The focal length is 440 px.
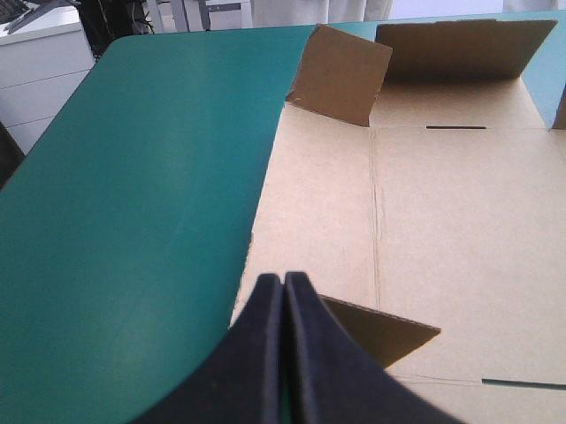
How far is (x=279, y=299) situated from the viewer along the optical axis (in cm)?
9.9

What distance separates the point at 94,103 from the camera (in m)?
0.561

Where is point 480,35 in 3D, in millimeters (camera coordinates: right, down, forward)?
(174, -134, 383)

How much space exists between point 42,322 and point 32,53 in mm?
1367

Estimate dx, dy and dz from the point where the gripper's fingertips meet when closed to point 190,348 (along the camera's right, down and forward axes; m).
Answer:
(-0.061, 0.074, 0.172)

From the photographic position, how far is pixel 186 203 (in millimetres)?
403

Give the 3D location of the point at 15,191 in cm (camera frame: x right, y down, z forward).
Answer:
(-25.9, 0.1, 43.4)

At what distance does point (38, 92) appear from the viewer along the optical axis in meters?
1.485

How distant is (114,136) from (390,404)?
0.491 meters

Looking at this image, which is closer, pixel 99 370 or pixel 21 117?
pixel 99 370

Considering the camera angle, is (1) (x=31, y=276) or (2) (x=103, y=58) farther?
(2) (x=103, y=58)

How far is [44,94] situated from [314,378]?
5.498 feet

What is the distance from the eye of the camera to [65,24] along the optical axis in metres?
1.374

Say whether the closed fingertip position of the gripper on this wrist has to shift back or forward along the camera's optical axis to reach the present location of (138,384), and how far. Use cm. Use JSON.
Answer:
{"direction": "forward", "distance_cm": 15.6}

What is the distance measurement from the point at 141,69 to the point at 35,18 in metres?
1.039

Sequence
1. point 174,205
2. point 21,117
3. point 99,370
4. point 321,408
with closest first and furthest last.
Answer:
point 321,408
point 99,370
point 174,205
point 21,117

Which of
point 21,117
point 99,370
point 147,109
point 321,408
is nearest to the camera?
point 321,408

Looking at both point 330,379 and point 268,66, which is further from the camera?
point 268,66

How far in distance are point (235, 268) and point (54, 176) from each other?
0.234 m

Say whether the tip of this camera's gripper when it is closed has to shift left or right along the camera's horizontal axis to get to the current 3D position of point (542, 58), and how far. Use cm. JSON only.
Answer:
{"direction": "right", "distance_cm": 34.3}

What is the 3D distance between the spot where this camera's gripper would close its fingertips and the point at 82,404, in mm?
216

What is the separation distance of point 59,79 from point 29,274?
1.336 m

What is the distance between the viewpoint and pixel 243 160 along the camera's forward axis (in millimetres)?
449

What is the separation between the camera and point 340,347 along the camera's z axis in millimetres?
80

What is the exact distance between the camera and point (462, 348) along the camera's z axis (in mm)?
237

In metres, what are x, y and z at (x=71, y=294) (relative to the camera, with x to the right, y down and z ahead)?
(-0.157, 0.079, 0.333)

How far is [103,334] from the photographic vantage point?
305mm
